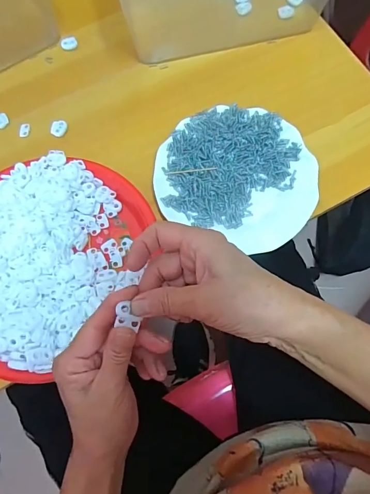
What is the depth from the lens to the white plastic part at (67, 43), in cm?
50.8
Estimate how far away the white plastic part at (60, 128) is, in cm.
46.6
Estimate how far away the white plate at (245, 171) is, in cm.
43.8
